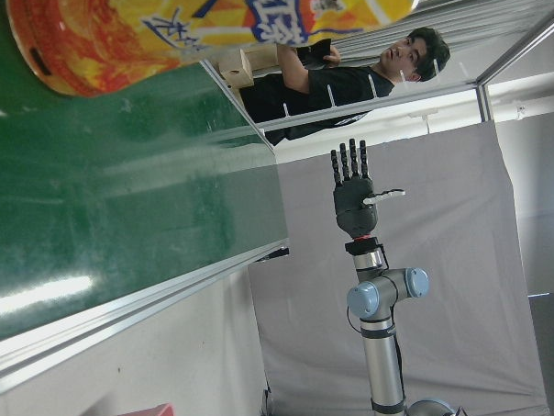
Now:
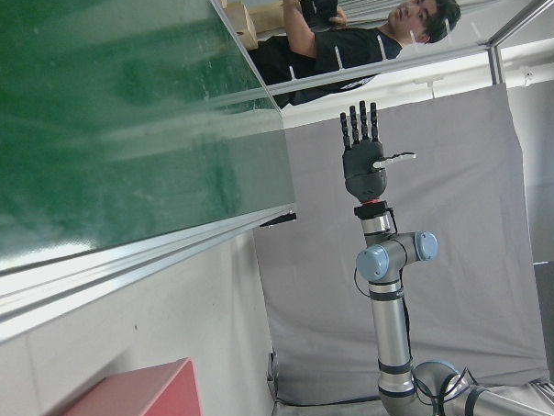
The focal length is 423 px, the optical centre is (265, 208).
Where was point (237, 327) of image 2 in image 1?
[228, 364]
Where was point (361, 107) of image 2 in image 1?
[351, 145]
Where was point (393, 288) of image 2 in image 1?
[384, 326]
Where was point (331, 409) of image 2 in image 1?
out of view
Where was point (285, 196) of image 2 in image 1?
[278, 232]
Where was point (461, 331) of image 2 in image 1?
[458, 368]
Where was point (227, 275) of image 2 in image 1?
[218, 311]
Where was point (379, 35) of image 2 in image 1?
[370, 74]
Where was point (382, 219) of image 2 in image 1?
[373, 254]
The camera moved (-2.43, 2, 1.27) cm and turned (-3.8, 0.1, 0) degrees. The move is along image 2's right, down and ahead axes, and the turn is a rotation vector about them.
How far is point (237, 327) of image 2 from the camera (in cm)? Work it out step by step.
Same point in image 1: (228, 364)
Lens distortion: small
With the camera's turn undone = (228, 364) rotated by (3.8, -0.1, 0) degrees = (228, 333)
Shift in x = 228 - 237 = -9 px, too small to triangulate
Depth ≈ 113.1 cm
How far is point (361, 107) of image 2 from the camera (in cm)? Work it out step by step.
Same point in image 1: (351, 145)
Lens distortion: small
With the camera's turn undone = (351, 145) rotated by (3.8, -0.1, 0) degrees = (351, 116)
Shift in x = 351 - 361 = -10 px
Pixels from centre = 351 - 265 = 86 px
Depth = (focal length × move right - pixels from centre × move ahead) / shift = (423 × (-2.43) - 86 × 1.27) / (-10) = (-1027.89 - 109.22) / (-10) = -1137.11 / (-10) = 113.7 cm
